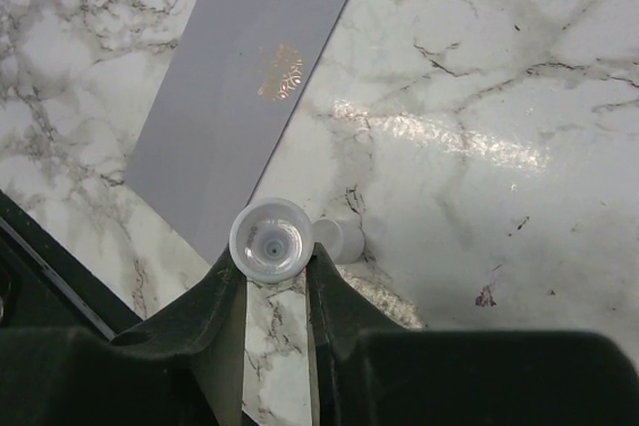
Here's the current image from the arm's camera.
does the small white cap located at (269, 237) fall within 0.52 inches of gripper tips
no
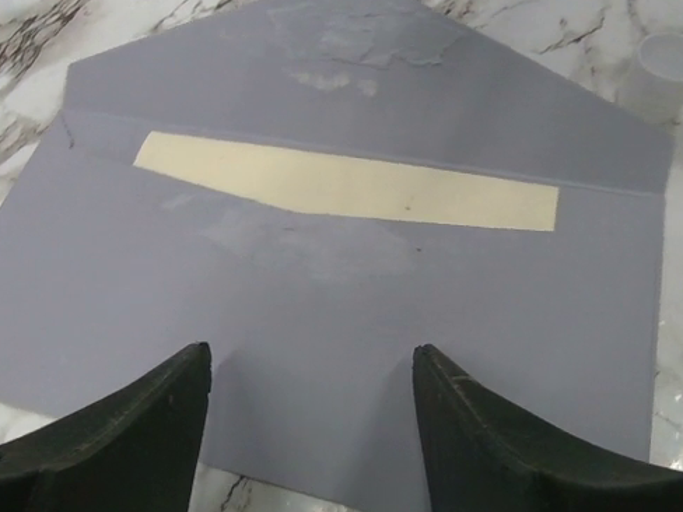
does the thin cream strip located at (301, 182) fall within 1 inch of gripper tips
no
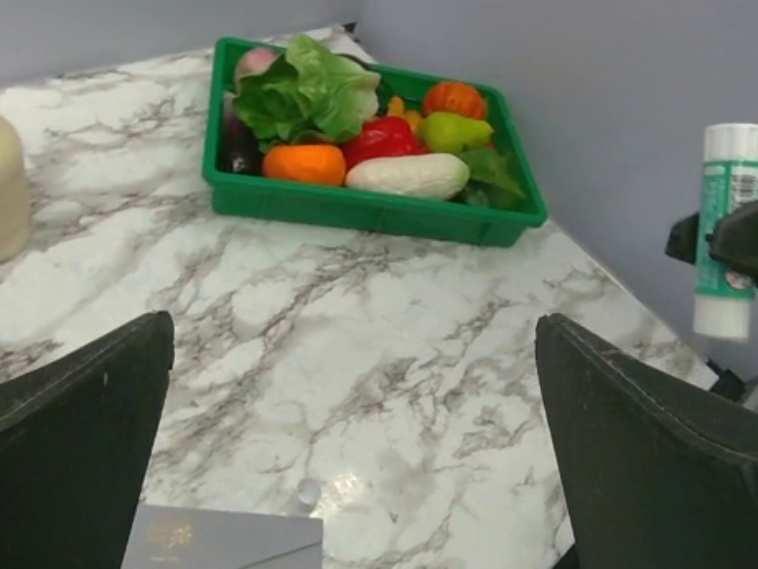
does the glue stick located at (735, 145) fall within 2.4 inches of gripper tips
no
